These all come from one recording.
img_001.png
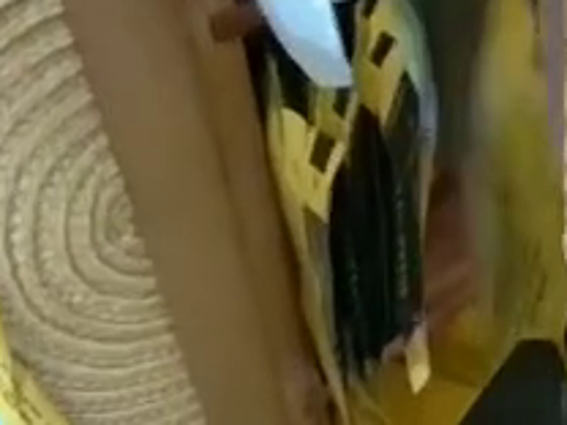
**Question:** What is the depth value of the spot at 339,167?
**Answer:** 12.3 centimeters

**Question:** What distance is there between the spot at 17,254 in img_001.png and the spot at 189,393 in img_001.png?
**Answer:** 5.8 centimeters

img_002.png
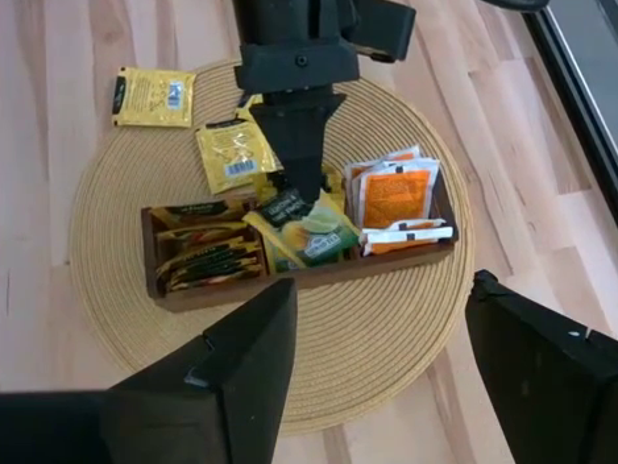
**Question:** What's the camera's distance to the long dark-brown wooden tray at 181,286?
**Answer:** 33.1 centimeters

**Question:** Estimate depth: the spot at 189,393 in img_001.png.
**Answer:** 22.0 centimeters

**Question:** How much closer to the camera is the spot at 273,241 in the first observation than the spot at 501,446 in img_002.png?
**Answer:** 19.9 centimeters

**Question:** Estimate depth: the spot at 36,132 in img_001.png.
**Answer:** 17.5 centimeters

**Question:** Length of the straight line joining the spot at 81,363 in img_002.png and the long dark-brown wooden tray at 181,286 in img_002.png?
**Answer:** 11.8 centimeters

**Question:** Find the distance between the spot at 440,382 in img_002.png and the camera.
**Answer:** 36.1 centimeters

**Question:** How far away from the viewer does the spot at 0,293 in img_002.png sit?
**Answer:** 38.6 centimeters

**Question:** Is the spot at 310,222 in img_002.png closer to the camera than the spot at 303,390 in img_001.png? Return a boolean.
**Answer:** False

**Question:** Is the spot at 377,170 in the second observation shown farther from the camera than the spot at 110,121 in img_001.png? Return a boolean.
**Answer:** True

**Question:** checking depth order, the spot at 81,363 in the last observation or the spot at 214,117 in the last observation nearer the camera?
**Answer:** The spot at 81,363 in the last observation

